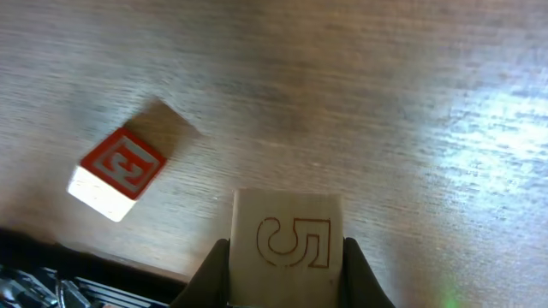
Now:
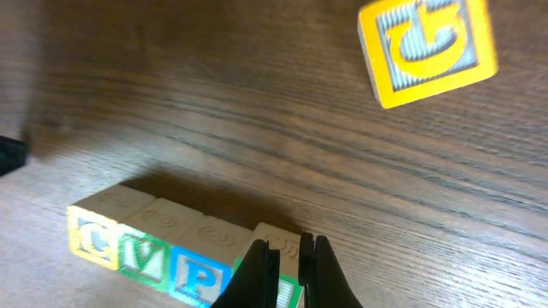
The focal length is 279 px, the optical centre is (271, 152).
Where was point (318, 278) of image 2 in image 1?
on the gripper
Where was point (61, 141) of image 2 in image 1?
out of view
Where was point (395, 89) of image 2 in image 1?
moved
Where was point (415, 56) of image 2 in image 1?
moved
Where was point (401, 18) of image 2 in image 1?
moved
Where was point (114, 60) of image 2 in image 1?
out of view
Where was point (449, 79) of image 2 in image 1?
moved
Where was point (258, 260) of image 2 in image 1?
on the gripper
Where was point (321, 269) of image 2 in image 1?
on the gripper
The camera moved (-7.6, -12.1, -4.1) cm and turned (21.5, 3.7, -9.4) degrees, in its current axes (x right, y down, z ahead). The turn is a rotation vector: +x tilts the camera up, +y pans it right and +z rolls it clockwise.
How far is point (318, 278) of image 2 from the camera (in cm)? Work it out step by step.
Same point in image 1: it moves with the camera, so can't triangulate
Depth by eye ≈ 6.4 cm
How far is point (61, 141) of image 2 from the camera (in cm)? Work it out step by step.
Same point in image 1: out of view, so can't triangulate
Depth by eye ≈ 17.0 cm
